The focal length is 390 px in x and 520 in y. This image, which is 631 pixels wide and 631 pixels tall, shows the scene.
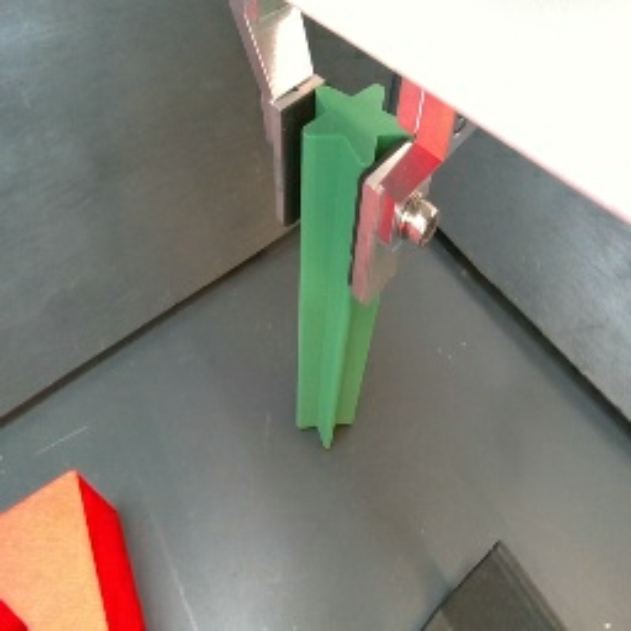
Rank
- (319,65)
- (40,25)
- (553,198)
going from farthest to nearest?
(319,65), (553,198), (40,25)

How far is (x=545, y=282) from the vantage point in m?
0.258

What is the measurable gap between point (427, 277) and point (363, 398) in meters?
0.095

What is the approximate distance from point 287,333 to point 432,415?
4.07 inches

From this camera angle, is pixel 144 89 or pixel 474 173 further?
pixel 474 173

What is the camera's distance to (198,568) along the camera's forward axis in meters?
0.202

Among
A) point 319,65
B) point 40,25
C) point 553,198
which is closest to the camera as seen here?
point 40,25

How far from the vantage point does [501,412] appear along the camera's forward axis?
0.800 feet

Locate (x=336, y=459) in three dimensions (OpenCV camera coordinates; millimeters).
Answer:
(17, 63, 229)

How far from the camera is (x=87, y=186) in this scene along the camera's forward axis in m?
0.237

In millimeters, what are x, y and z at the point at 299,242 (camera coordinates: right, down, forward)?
(-7, -45, 307)

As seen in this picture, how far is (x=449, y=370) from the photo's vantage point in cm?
25.7

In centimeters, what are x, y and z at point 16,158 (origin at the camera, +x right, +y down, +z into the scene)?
(-16.8, -6.9, 22.0)

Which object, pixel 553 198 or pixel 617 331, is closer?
pixel 617 331

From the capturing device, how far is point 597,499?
0.220m

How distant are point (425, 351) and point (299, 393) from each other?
10.0 cm

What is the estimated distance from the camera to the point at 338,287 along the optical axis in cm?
16.1

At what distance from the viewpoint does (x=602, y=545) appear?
0.209 m

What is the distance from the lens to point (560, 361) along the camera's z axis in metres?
0.261

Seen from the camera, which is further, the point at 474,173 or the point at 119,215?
the point at 474,173

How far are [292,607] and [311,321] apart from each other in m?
0.110

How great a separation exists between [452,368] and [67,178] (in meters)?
0.259

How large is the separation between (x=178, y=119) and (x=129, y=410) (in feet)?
0.479
